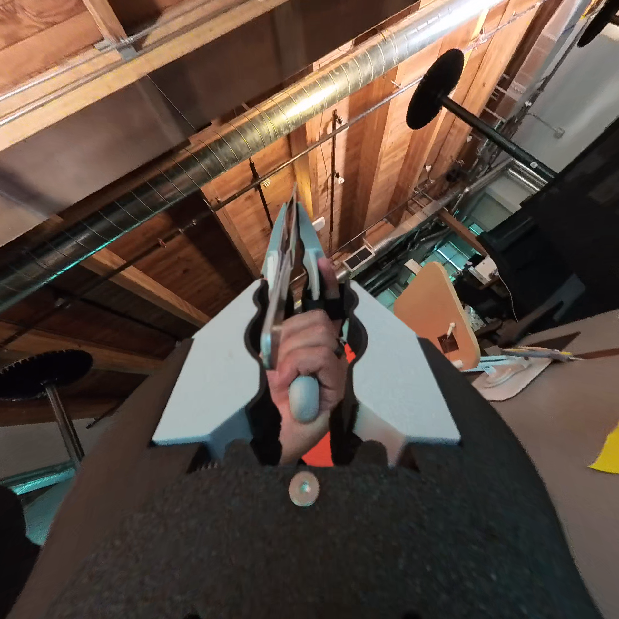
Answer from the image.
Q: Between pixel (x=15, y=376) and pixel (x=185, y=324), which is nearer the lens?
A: pixel (x=15, y=376)
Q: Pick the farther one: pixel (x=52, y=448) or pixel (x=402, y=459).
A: pixel (x=52, y=448)
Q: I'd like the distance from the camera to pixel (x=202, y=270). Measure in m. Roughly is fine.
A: 3.9 m
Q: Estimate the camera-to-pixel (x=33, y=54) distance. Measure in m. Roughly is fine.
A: 1.5 m
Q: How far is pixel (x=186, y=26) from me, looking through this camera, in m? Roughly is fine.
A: 1.6 m
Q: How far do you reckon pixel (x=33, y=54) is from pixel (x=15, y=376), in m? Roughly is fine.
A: 1.8 m
